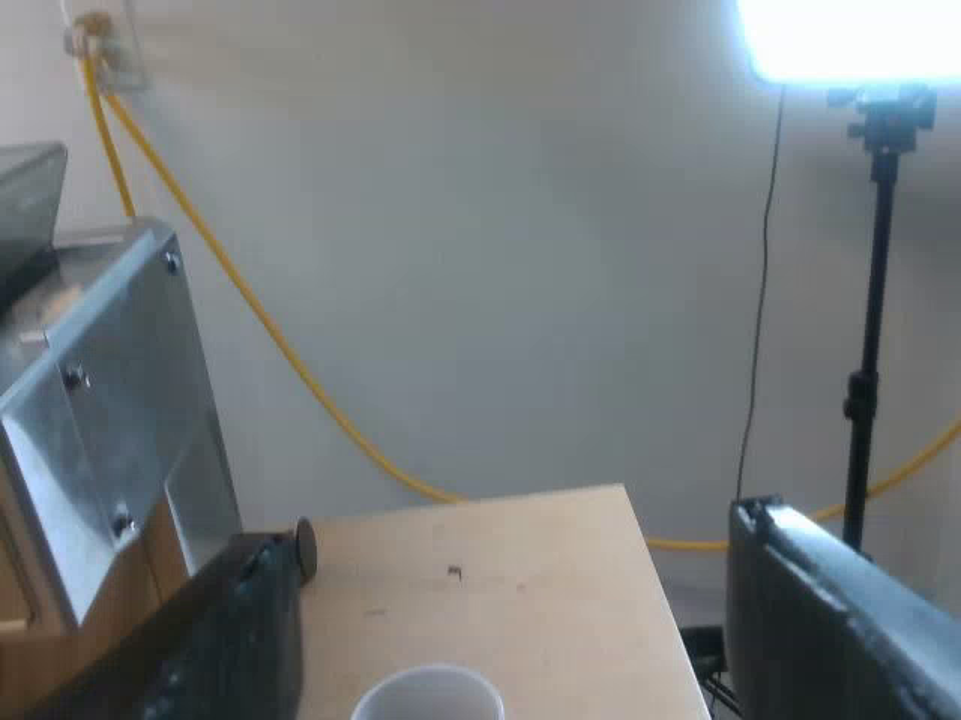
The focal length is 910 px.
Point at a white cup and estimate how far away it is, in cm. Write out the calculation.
Position in the image: (427, 693)
Edge pixels: (368, 692), (497, 692)
Size in the image = 497 - 368 = 129 px
Real size: about 6.9 cm
Distance = focal length * real size / size in the image = 910 * 6.9 / 129 = 48.7 cm
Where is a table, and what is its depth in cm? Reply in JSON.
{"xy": [526, 555], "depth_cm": 75.5}
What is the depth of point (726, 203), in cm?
125.8
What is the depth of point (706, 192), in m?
1.250
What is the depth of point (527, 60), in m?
1.164
